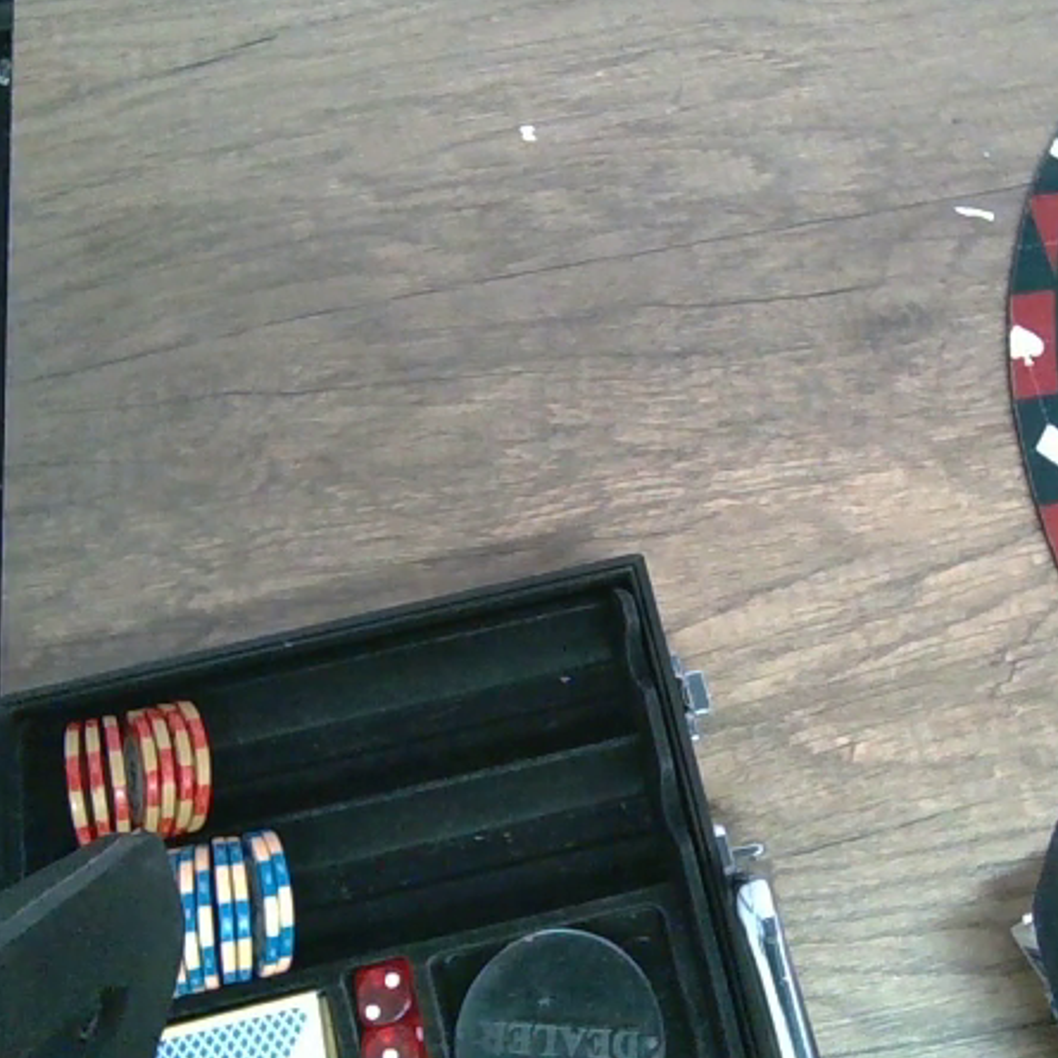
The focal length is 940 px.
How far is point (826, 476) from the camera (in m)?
0.332
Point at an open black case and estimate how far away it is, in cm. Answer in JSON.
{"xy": [550, 752], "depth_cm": 29.6}
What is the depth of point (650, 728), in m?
0.267
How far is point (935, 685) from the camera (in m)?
0.308
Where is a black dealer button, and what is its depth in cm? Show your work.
Position in the image: (559, 1033)
Edges: (457, 1017), (664, 1017)
Apparent span = 664 - 457 = 207 px
Physical span ~ 6.0 cm
Depth = focal length * physical span / apparent span = 940 * 6.0 / 207 = 27.2 cm
